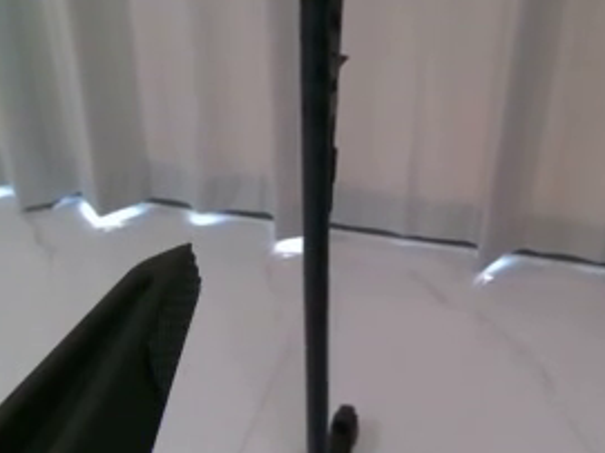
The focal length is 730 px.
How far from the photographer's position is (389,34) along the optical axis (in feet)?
4.374

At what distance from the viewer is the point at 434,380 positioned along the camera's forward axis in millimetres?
1139

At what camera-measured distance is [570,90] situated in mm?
1289

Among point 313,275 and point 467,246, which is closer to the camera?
point 313,275

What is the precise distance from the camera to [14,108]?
151.6cm

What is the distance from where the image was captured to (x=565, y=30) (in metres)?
1.240

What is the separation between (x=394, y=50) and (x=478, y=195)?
12.85 inches

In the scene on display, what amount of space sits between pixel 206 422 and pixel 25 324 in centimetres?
39.2

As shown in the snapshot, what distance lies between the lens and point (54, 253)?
145.4 cm

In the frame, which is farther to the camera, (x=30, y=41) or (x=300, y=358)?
(x=30, y=41)

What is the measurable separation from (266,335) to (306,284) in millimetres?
652

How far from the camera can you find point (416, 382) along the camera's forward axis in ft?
3.724

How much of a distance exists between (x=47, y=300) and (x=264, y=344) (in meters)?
0.389

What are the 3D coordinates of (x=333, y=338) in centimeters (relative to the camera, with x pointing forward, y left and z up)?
(123.8, -5.8, -19.4)

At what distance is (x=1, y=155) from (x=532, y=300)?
3.683 ft

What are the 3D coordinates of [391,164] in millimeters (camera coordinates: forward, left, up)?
(1459, -185, 123)

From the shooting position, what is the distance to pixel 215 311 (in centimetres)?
130.6

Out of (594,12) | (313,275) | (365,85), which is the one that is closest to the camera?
(313,275)

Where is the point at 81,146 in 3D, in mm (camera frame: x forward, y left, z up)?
(1528, 425, 154)

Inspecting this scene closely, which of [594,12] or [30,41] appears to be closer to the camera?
[594,12]

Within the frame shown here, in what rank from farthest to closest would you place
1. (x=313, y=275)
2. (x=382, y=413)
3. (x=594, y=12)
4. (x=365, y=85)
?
(x=365, y=85)
(x=594, y=12)
(x=382, y=413)
(x=313, y=275)

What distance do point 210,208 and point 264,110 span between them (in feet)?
0.884

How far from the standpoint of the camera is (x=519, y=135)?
130.9 cm
